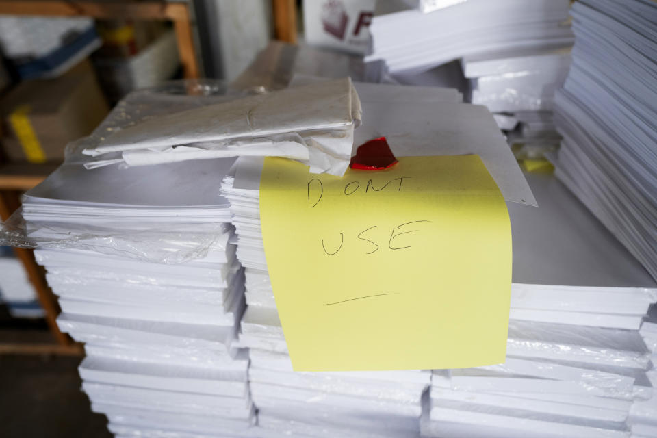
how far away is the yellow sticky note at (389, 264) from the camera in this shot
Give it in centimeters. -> 50.3 cm.
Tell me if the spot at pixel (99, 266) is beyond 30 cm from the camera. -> Yes.
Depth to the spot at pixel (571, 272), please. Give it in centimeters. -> 54.3 cm.
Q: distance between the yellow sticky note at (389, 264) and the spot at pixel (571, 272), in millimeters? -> 175 mm.
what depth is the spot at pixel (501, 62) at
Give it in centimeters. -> 71.3 cm.
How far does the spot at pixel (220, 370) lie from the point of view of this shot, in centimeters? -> 64.4 cm.
